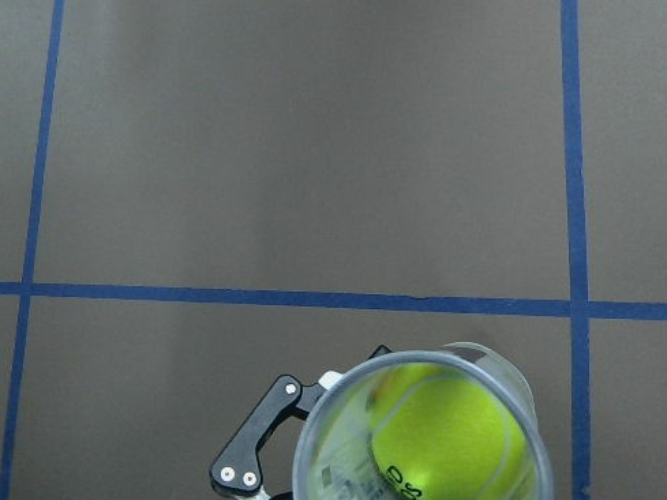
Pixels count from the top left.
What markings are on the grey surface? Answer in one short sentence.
Straight blue lines cross it in a grid.
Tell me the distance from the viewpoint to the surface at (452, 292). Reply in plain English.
It's about 0.402 m away.
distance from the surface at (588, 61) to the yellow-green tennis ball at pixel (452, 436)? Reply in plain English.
I'd say 0.269 m.
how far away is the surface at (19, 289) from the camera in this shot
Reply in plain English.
Looks like 0.492 m.
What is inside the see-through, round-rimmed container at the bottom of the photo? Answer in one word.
Ball
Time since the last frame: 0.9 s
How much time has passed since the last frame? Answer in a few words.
0.9 s
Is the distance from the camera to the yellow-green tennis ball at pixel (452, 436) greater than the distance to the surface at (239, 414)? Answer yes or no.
no
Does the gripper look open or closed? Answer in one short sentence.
It isn't clear, because most of the gripper is hidden from view.
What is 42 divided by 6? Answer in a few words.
It is 7
